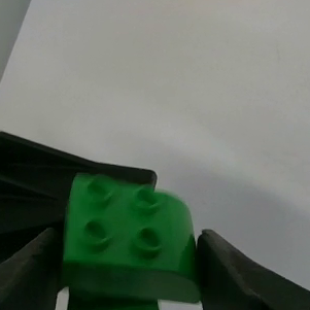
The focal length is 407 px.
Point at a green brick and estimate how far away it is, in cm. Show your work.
Position in the image: (129, 234)
Endpoints: (63, 252), (195, 240)
Apparent size = sqrt((195 - 63)^2 + (252 - 240)^2) = 133 px
Actual size ≈ 4.3 cm
Distance = focal length * actual size / apparent size = 407 * 4.3 / 133 = 13.2 cm
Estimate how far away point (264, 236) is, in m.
0.341
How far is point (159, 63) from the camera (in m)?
0.439
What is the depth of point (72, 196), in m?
0.140
